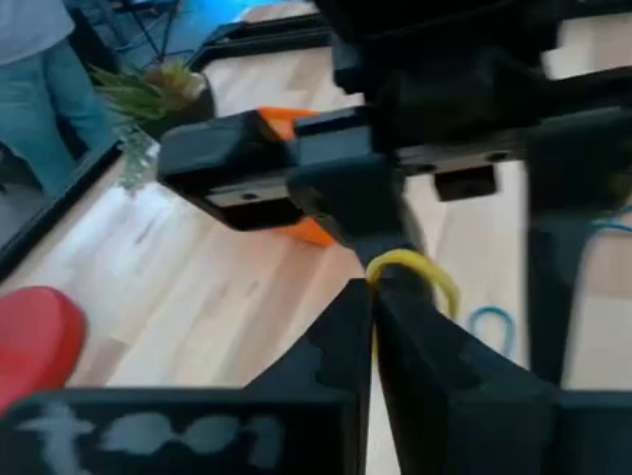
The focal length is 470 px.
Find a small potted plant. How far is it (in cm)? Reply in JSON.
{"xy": [159, 99], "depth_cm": 51.1}
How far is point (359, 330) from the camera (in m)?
0.08
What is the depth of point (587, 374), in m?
0.26
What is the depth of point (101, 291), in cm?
43.7
